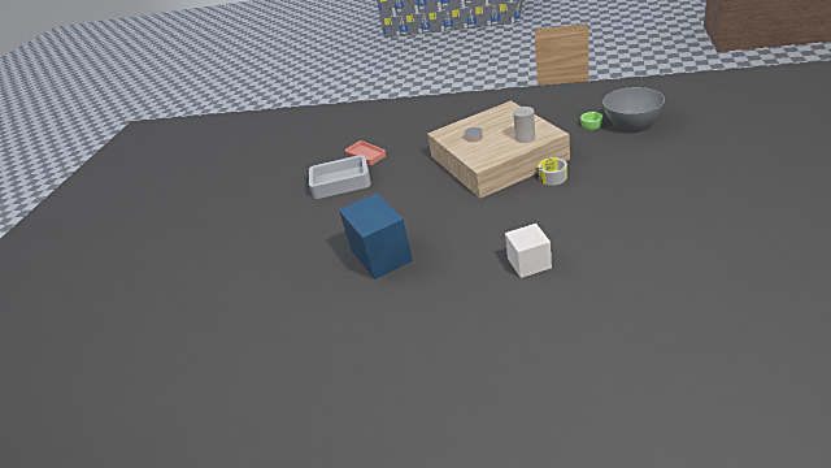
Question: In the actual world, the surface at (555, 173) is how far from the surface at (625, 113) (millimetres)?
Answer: 163 mm

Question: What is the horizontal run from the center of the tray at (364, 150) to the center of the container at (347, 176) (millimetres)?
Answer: 88 mm

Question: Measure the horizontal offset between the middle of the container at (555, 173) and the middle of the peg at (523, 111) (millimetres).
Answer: 61 mm

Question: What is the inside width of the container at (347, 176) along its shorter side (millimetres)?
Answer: 54 mm

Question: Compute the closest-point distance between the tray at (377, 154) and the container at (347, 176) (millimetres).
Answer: 8 mm

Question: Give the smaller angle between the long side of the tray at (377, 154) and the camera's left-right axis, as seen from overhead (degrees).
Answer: 46°

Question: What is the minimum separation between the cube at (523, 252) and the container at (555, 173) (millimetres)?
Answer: 146 mm

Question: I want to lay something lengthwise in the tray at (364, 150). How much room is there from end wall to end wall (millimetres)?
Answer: 68 mm

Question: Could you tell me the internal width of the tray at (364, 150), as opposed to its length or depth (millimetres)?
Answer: 35 mm

